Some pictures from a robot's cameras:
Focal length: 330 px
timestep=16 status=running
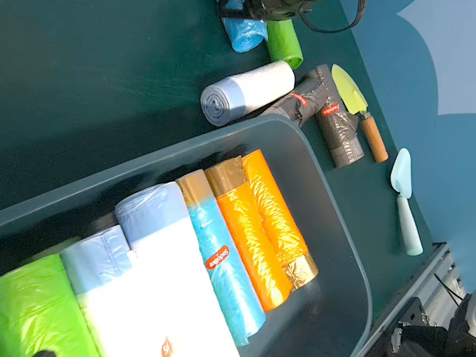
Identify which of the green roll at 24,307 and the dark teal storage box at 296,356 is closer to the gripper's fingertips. the green roll
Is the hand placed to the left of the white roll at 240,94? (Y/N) Y
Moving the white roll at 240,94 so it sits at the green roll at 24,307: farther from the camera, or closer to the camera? closer
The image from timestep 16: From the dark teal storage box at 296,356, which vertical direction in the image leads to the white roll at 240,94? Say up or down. up
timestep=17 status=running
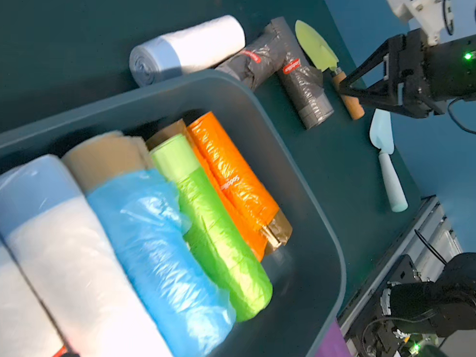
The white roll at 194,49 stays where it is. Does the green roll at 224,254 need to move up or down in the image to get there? up
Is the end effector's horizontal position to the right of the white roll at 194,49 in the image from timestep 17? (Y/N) Y
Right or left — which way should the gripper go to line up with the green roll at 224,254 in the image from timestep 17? left
